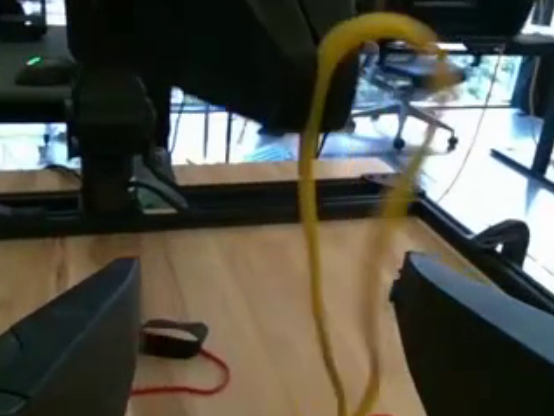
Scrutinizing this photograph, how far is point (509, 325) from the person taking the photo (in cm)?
7.8

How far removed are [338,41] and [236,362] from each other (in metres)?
0.391

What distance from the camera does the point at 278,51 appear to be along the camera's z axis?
7.6 cm

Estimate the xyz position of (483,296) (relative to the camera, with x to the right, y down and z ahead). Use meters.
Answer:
(0.030, 0.013, 0.088)

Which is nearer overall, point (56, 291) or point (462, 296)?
point (462, 296)

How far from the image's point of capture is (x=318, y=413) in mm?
401

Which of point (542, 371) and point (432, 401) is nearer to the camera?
point (542, 371)

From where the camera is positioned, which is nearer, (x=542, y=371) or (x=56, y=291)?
(x=542, y=371)

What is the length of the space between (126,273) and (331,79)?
0.044 meters

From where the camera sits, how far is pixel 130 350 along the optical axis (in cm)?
9.1

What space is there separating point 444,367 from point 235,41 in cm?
5.9

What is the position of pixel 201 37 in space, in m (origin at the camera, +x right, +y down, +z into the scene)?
(-0.013, -0.029, 0.095)

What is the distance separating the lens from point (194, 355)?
438mm

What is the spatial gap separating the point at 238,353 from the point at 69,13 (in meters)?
0.365

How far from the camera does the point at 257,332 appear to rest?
472 mm

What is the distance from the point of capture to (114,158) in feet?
1.884

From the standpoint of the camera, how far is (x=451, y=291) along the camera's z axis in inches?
3.50
